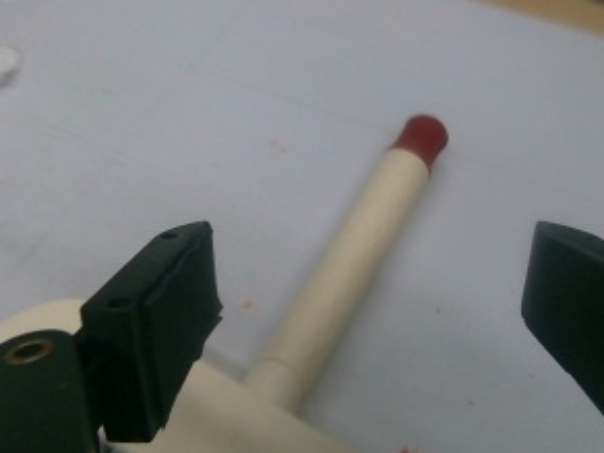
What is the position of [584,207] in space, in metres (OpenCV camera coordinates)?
(0.139, -0.009, 0.211)

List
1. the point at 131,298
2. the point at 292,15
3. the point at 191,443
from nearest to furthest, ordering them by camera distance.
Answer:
1. the point at 131,298
2. the point at 191,443
3. the point at 292,15

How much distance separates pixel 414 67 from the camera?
0.853 ft

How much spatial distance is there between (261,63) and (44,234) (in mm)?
139

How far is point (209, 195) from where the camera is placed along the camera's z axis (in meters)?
0.198

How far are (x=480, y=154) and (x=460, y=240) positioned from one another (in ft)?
0.188

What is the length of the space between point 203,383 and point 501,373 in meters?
0.109

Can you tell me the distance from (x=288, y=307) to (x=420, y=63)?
17.3 cm

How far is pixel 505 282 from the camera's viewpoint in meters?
0.185

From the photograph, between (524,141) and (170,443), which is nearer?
(170,443)

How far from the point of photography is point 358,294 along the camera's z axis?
17.3 centimetres

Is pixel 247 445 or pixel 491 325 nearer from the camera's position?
pixel 247 445

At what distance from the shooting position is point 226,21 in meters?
0.268

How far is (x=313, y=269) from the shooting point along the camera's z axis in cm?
18.3

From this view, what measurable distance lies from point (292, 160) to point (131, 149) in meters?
0.073

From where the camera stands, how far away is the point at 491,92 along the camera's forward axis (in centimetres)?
25.3

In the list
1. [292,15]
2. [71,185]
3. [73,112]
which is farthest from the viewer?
[292,15]

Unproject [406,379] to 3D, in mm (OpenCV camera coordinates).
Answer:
(38, 56, 159)

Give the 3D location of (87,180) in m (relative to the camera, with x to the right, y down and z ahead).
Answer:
(-0.091, -0.019, 0.198)

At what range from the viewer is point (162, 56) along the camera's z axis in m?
0.247

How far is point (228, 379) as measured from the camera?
0.132 m

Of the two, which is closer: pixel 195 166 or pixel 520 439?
pixel 520 439

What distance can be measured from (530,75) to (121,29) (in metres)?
0.239
